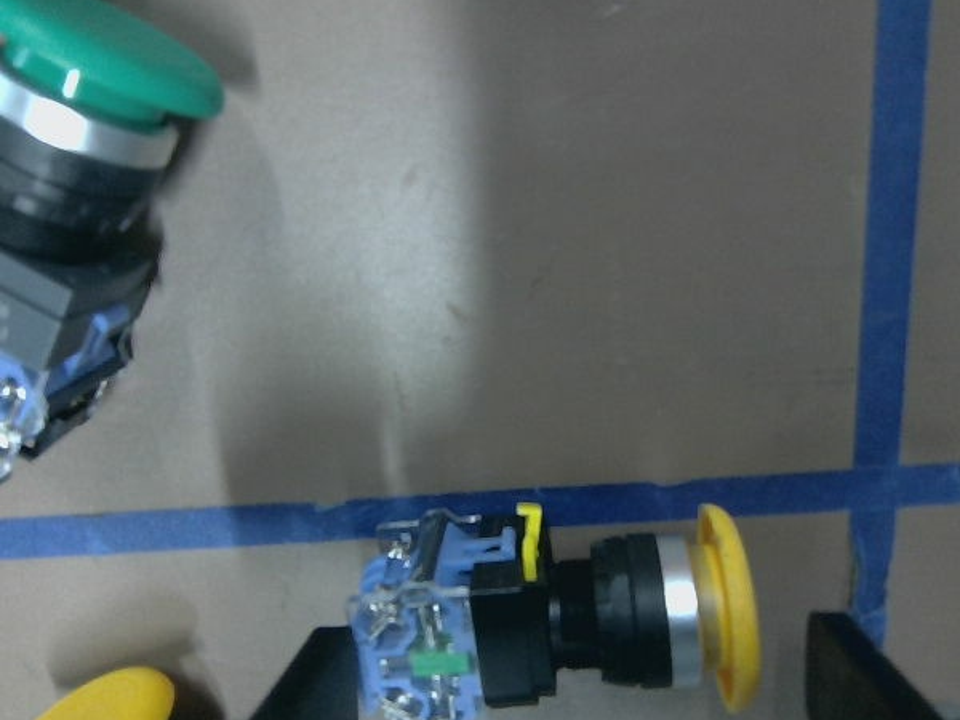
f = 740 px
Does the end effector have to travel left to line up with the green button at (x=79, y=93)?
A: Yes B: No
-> A
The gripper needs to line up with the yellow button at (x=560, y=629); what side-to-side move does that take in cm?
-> 0.4 centimeters to the left
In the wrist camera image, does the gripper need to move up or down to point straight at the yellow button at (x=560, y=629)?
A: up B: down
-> A
